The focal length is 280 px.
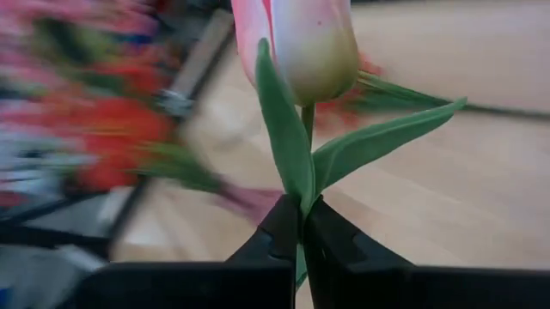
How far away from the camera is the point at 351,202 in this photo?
33.4cm

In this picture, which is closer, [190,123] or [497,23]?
[497,23]

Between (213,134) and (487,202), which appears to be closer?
(487,202)

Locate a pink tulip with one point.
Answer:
[296, 43]

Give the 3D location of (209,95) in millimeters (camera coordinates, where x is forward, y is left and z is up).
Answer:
(687, 165, 150)

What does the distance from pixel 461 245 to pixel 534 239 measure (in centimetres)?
5.0

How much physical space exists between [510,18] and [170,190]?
0.631 m

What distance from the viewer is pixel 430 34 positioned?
358mm

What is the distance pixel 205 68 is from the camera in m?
0.754

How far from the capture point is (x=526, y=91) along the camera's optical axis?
264mm

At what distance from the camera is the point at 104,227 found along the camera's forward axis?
71.0 cm

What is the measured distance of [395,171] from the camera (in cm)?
31.5

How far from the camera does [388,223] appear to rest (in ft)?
0.975

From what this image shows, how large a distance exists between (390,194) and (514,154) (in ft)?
0.379

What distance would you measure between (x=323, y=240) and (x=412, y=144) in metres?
0.284

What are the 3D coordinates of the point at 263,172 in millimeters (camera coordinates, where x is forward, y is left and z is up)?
(452, 21, -27)

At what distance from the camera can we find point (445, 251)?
25.5 centimetres
